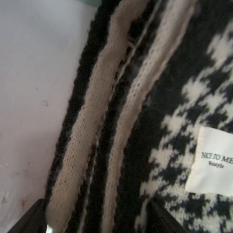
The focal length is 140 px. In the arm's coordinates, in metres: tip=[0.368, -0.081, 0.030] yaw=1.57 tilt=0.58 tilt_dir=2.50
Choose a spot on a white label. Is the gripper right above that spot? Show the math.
White label: at (215, 160)
Spot straight below the gripper: (96, 207)
Error right in the picture ≈ 0.074 m
Error up in the picture ≈ 0.029 m
Picture right, in the arm's axes = (cos(yaw), sin(yaw)) = (cos(1.57), sin(1.57)) = (0.001, 1.000)
Picture up, in the arm's axes = (-sin(yaw), cos(yaw)) = (-1.000, 0.001)
Move = error right * picture right + error up * picture up = 0.074 * (0.001, 1.000) + 0.029 * (-1.000, 0.001) = (-0.029, 0.074) m
New position = tip + move = (0.368, -0.081) + (-0.029, 0.074) = (0.339, -0.007) m
Length of the move = sqrt((-0.029)^2 + 0.074^2) = 0.079 m
Lined up (within 0.02 m)? 0.079 >= 0.02, so no
